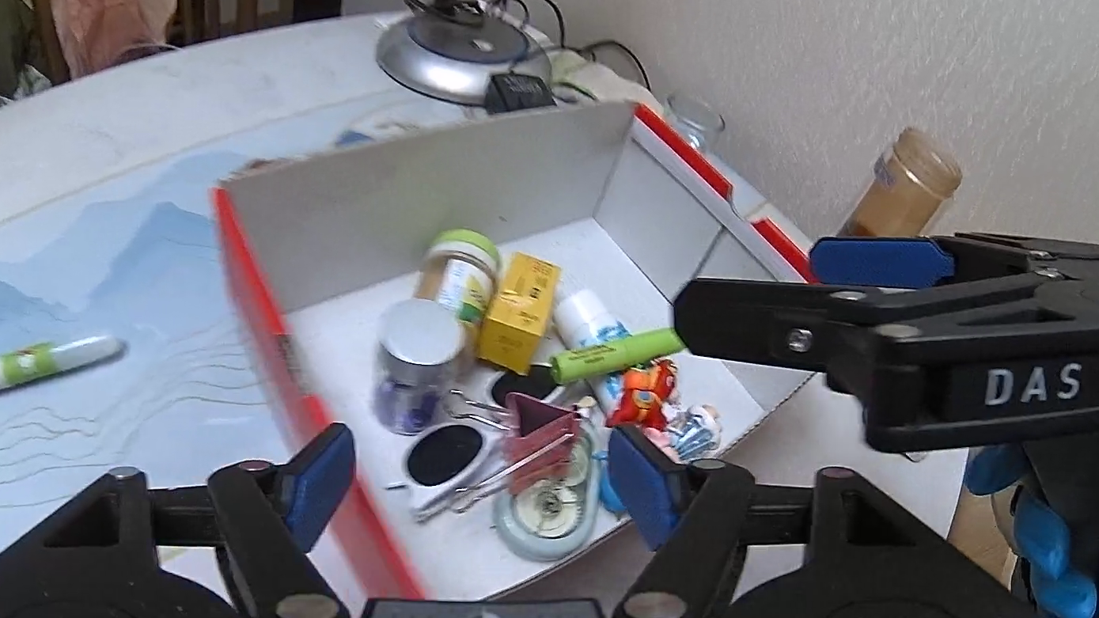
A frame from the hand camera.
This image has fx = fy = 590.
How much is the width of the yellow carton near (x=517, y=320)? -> 3.4 cm
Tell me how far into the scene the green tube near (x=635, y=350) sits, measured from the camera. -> 32.3 cm
